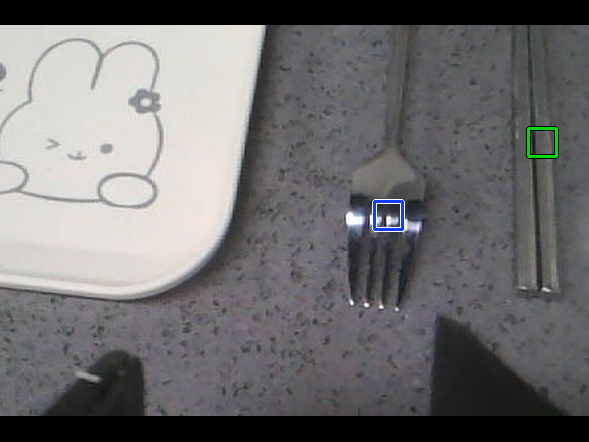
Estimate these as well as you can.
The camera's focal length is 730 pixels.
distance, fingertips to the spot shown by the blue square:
5.0 in
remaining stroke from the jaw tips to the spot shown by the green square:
5.9 in
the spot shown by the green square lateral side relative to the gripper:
right
